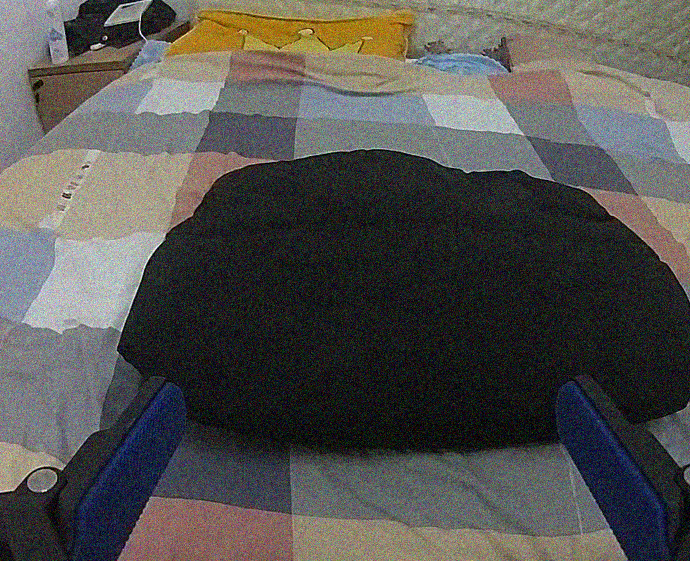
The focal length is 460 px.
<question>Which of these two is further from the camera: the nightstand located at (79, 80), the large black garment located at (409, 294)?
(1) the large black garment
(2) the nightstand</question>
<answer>(2) the nightstand</answer>
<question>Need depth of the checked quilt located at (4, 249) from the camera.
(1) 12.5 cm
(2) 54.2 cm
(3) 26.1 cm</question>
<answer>(2) 54.2 cm</answer>
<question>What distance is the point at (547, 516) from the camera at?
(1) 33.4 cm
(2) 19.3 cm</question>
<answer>(1) 33.4 cm</answer>
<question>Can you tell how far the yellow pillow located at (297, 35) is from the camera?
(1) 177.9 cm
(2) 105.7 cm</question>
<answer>(2) 105.7 cm</answer>
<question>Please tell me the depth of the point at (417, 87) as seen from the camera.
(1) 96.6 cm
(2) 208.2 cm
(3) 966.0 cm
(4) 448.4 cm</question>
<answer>(1) 96.6 cm</answer>
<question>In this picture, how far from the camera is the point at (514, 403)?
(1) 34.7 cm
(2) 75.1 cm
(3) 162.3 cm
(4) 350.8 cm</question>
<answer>(1) 34.7 cm</answer>
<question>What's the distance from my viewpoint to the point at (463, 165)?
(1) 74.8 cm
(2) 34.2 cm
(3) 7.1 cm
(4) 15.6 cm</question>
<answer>(1) 74.8 cm</answer>
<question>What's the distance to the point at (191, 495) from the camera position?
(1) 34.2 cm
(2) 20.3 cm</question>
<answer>(1) 34.2 cm</answer>
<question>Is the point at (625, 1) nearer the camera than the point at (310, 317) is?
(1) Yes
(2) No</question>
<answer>(2) No</answer>
